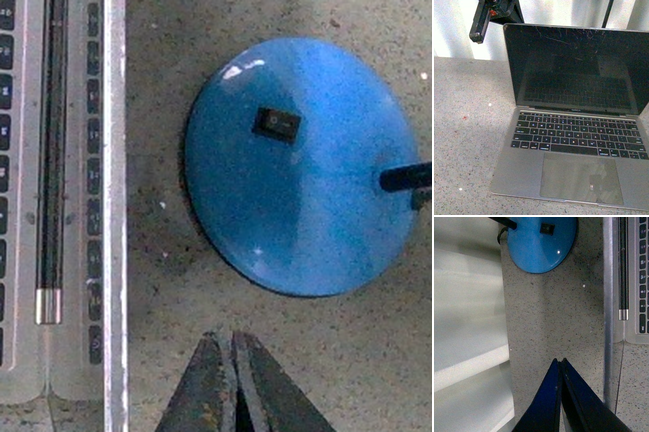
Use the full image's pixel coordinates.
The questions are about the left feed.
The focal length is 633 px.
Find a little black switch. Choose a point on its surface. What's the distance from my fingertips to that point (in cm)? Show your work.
Where the fingertips would meet: pixel (209, 352), depth: about 10.0 cm
Little black switch: pixel (284, 121), depth: about 30.3 cm
Forward = object depth - fingertip depth = 30.3 - 10.0 = 20.3 cm
Right of the fingertips: about 5.1 cm
Down from the fingertips: about -6.5 cm
Total distance = sqrt(forward^2 + right^2 + down^2) = sqrt(20.3^2 + 5.1^2 + (-6.5)^2) = 21.9 cm
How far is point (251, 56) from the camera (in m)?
0.330
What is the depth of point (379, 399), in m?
0.341
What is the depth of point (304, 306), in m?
0.333
